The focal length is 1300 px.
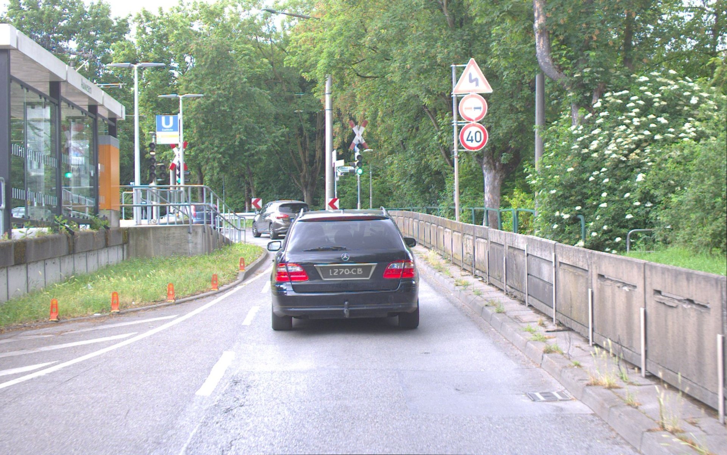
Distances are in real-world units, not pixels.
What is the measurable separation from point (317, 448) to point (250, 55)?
6431 cm

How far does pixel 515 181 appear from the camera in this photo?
160 ft

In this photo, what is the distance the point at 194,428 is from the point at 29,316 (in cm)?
831

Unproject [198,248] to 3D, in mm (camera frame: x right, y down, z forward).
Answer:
(-3762, 577, 30099)

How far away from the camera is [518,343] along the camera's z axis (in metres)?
14.2

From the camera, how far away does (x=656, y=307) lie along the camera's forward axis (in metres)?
10.2

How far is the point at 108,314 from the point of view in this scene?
1814cm

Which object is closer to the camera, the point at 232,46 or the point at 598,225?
the point at 598,225

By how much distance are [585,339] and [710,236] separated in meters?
8.33

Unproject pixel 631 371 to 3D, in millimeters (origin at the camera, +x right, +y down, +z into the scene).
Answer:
(2276, 1241, 10906)

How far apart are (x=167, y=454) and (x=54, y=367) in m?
4.61

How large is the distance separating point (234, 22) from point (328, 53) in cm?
2203

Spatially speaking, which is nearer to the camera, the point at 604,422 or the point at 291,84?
the point at 604,422

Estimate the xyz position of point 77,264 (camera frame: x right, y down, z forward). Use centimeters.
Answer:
(-492, 71, 2245)

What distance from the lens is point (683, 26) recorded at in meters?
27.5

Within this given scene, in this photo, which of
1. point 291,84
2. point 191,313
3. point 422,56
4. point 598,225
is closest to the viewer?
point 191,313

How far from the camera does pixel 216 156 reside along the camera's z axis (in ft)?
222

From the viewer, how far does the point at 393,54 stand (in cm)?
4988

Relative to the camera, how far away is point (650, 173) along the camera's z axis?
26299 mm

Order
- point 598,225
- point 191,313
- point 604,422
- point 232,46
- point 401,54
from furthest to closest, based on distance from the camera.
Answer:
point 232,46
point 401,54
point 598,225
point 191,313
point 604,422

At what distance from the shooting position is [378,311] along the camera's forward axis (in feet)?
47.2

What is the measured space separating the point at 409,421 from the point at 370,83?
51502mm

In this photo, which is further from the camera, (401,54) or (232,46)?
(232,46)
